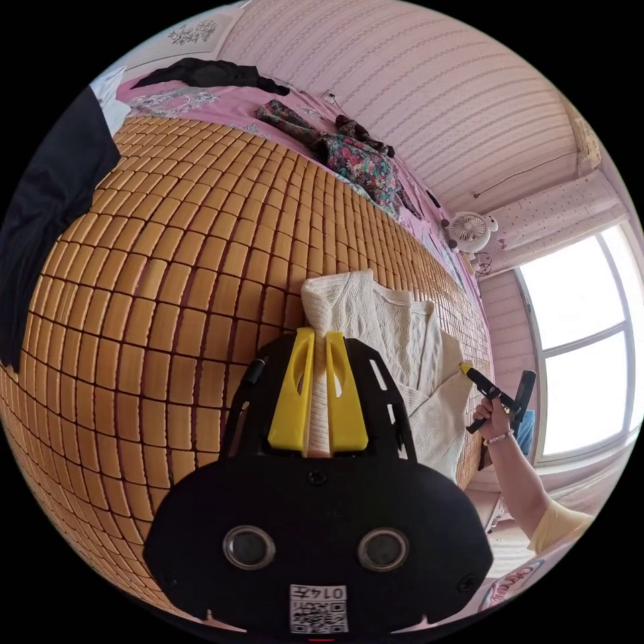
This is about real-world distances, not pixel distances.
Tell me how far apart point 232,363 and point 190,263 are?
102 mm

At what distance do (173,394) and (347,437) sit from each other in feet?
0.467

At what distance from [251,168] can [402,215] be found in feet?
1.506

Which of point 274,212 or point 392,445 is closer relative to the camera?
point 392,445

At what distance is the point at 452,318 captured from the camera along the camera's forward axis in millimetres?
536

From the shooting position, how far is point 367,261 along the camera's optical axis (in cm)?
31.8

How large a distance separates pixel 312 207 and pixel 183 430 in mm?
331

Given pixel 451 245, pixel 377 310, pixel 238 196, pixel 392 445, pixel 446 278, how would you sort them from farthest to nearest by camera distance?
1. pixel 451 245
2. pixel 446 278
3. pixel 377 310
4. pixel 238 196
5. pixel 392 445

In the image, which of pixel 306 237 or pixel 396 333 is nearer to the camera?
pixel 306 237

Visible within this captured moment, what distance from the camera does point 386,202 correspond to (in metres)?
0.434

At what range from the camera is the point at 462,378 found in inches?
14.87

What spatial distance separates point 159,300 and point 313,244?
197 mm

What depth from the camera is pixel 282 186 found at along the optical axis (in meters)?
0.237

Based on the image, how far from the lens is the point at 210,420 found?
129 millimetres

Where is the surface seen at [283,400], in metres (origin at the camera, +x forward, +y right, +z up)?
(0.074, -0.018, -0.030)

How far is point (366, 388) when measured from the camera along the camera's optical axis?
0.082 metres

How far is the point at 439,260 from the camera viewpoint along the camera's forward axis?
624 mm

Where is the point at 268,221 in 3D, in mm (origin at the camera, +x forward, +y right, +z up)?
(207, -71, 132)

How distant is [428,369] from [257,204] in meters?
0.412

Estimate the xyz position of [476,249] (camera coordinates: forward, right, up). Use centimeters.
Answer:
(75.1, 79.6, 41.6)

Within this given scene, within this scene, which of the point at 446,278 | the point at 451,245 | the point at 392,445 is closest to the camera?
the point at 392,445

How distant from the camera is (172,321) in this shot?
0.420 feet
